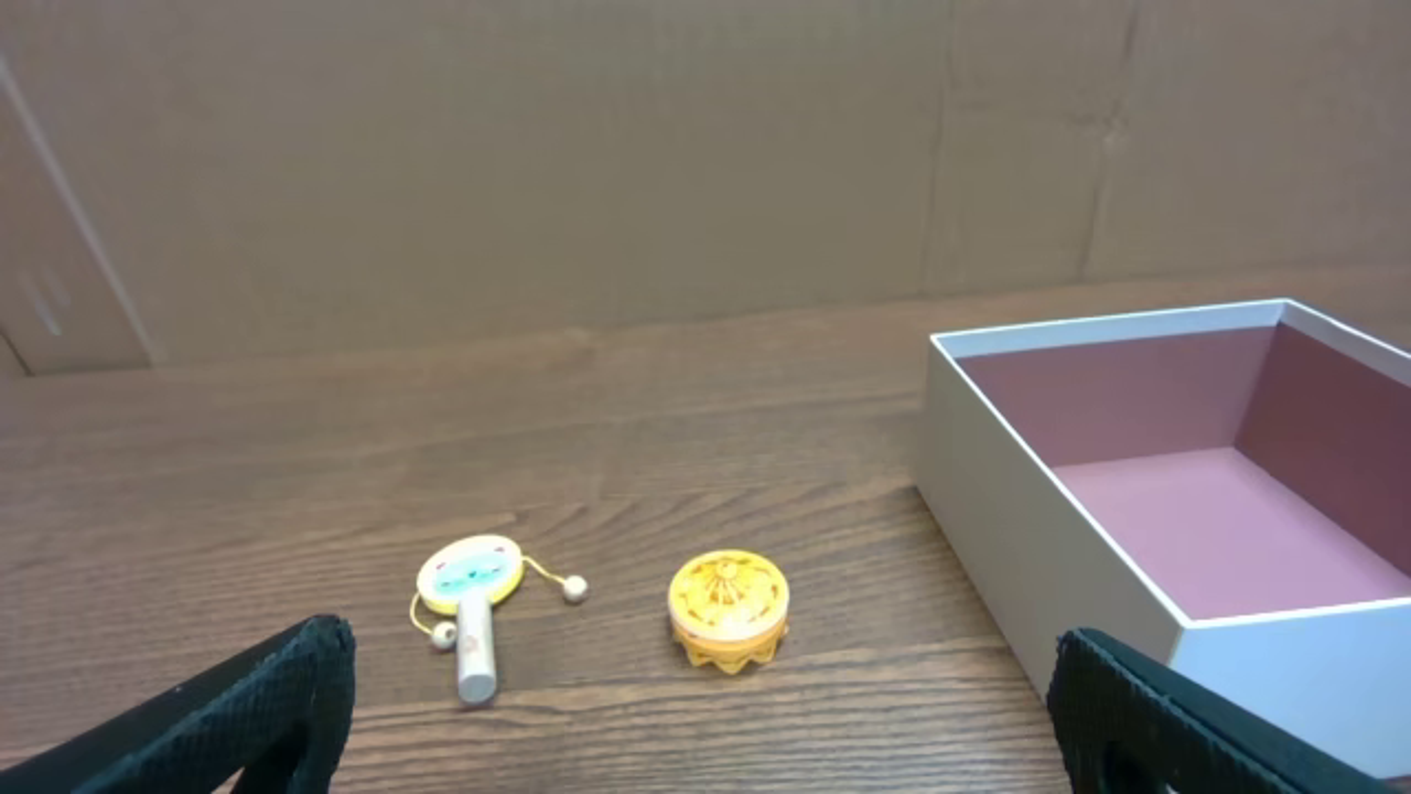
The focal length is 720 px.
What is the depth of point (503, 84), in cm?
52.1
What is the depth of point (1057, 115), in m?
0.56
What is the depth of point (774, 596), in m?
0.30
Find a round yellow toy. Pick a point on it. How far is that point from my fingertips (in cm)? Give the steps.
Where the fingertips would meet: pixel (699, 653), depth ≈ 9.5 cm
Round yellow toy: pixel (728, 596), depth ≈ 30.5 cm
Ahead = object depth - fingertip depth = 30.5 - 9.5 = 21.0 cm
Right of the fingertips ≈ 1.0 cm
Down from the fingertips ≈ 5.0 cm
Total distance = √(ahead² + right² + down²) = √(21.0² + 1.0² + 5.0²) = 21.6 cm
